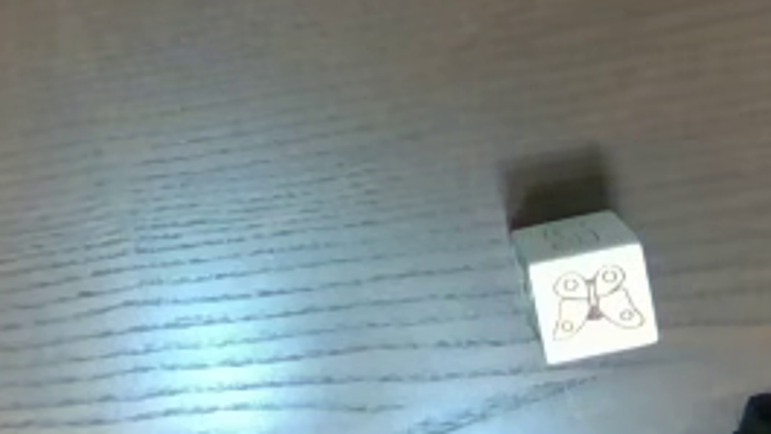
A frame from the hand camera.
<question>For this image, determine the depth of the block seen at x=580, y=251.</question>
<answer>10 in</answer>
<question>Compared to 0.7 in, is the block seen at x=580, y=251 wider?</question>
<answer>Yes</answer>
